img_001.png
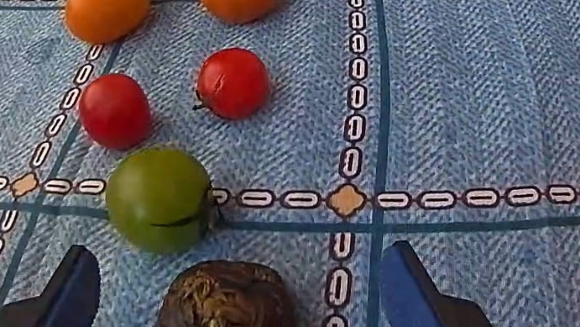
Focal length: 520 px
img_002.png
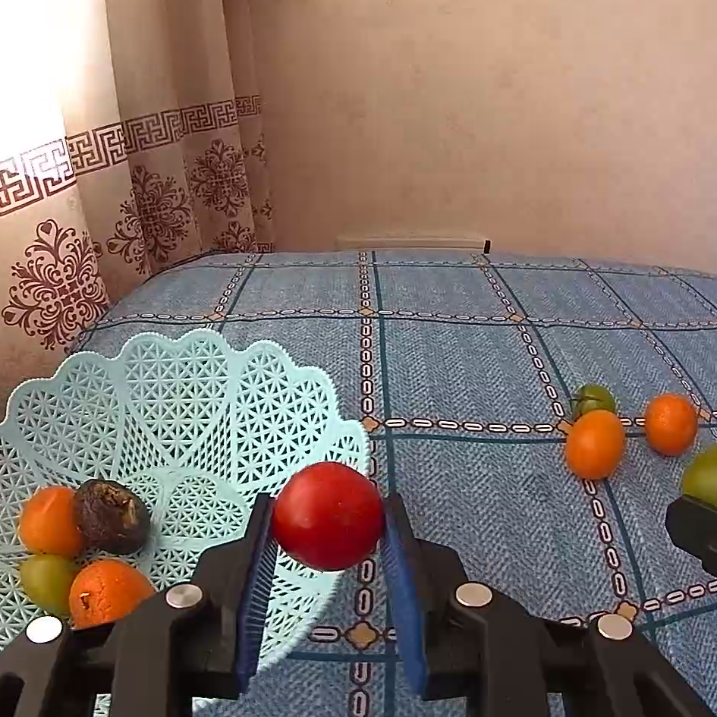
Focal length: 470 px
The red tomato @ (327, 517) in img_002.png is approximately 2.8 centimeters in width.
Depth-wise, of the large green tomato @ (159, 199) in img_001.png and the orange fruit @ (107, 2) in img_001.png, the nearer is the large green tomato.
